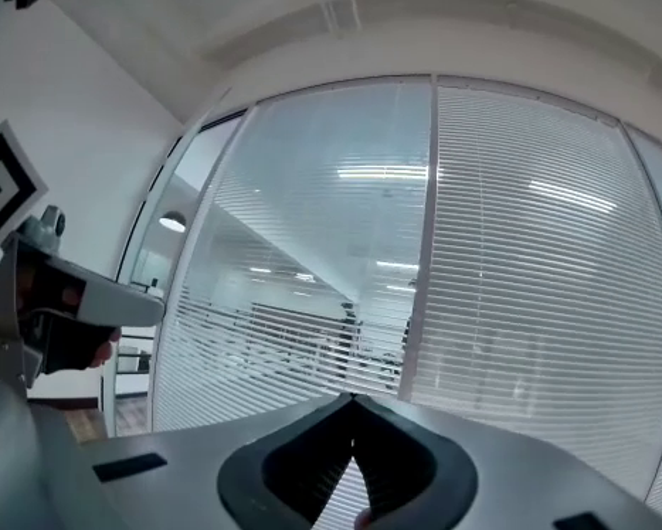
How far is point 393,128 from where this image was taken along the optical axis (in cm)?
73.9

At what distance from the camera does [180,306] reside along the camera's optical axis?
84.2 centimetres

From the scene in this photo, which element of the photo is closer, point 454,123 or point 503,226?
point 503,226

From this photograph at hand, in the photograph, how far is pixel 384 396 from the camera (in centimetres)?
46.6

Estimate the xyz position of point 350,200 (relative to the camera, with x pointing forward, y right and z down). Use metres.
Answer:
(0.692, 0.063, -0.213)

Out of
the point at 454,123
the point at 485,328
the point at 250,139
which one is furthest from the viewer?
the point at 250,139

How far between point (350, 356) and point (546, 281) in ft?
1.864

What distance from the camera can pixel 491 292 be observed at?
0.453 m

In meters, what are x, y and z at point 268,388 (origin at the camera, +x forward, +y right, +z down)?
(0.582, -0.197, 0.374)

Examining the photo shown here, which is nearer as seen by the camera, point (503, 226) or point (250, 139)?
point (503, 226)

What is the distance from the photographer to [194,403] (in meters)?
0.664

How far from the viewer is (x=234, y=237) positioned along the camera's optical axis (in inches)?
32.76

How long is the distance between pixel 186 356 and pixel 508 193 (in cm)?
129.3

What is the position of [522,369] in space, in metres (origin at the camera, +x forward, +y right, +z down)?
(0.362, 0.460, 0.244)

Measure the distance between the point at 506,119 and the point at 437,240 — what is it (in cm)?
62.3

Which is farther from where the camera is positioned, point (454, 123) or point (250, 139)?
point (250, 139)

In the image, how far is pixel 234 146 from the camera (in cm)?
106.3

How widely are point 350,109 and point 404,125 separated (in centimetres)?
27.8

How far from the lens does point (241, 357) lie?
65.4 cm

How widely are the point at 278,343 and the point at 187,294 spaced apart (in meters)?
0.529

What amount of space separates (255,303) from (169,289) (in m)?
0.558

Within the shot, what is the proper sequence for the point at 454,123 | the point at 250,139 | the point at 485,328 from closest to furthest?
the point at 485,328, the point at 454,123, the point at 250,139

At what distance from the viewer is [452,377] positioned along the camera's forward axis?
42.3 centimetres
